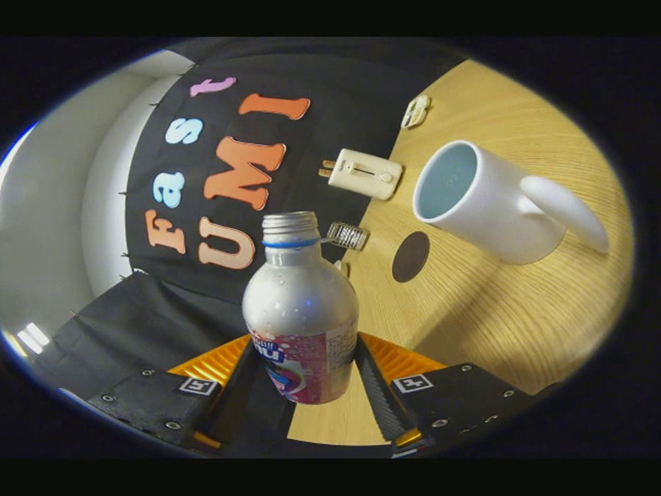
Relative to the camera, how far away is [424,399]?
6.1 cm

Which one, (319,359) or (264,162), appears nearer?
(319,359)

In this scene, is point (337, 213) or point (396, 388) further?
point (337, 213)

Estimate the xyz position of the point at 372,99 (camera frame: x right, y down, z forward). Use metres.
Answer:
(0.194, -0.677, 0.703)

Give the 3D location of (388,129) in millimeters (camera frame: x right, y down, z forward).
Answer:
(251, -541, 772)

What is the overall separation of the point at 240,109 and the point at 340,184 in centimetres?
62.7

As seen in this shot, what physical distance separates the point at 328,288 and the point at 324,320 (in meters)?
0.018

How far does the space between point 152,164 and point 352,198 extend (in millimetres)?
1086

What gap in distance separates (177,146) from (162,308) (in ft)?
3.989

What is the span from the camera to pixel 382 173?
530 millimetres

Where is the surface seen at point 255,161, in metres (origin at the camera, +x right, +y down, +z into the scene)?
(-0.315, -0.438, 0.879)

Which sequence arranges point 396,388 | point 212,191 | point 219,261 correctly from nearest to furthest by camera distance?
point 396,388 → point 212,191 → point 219,261

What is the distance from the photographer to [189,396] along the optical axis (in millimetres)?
55

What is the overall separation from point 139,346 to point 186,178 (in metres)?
1.195

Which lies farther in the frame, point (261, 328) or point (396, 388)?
point (261, 328)

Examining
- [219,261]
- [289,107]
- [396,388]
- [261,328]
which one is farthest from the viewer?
[219,261]

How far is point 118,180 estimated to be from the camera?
3.251ft

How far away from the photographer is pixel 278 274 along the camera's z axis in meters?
0.105

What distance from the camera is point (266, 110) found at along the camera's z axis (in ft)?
2.419

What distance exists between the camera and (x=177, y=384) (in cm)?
5.9

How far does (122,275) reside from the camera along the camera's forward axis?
146.4 cm

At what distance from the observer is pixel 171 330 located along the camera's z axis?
1.096 metres

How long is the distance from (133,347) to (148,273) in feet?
2.378
